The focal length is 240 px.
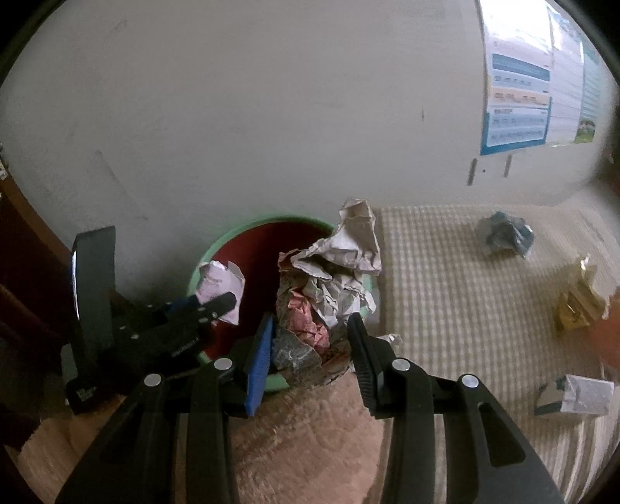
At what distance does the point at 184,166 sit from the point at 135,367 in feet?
1.189

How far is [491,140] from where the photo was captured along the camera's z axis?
418 mm

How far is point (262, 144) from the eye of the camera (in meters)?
0.364

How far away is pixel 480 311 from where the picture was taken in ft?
0.694

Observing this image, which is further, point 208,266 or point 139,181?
point 139,181

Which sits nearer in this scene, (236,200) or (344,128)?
(344,128)

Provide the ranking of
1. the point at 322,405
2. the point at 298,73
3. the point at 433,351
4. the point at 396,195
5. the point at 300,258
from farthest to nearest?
the point at 396,195
the point at 298,73
the point at 433,351
the point at 322,405
the point at 300,258

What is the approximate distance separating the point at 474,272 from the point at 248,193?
397mm

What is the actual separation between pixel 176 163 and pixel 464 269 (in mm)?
467

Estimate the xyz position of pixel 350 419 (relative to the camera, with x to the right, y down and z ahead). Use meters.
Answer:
(0.035, 0.133, 0.167)

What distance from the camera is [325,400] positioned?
0.181 meters

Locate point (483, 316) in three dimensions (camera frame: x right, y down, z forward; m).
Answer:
(0.193, 0.061, 0.206)

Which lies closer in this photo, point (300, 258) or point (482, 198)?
point (300, 258)

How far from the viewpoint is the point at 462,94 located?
0.326m

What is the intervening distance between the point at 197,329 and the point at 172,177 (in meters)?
0.343

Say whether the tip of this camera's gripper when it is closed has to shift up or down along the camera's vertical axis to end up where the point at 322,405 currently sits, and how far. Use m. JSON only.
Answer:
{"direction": "down", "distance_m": 0.086}

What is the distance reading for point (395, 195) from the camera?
0.511 metres

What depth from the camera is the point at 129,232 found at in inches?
16.24

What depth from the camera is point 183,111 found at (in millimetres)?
281

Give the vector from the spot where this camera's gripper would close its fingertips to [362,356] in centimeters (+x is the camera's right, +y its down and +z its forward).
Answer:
(2.0, 0.0, -4.5)

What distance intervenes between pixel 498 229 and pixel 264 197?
0.402 metres

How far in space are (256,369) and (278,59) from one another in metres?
0.384

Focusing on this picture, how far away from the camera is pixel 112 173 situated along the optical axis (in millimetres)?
306

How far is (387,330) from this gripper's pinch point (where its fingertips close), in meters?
0.137

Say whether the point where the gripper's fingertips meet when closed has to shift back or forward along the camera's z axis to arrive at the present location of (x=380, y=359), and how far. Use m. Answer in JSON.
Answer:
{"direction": "back", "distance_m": 0.049}

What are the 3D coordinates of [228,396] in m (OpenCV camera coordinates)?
(-0.026, 0.043, 0.065)

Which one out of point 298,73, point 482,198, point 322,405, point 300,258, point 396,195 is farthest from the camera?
point 482,198
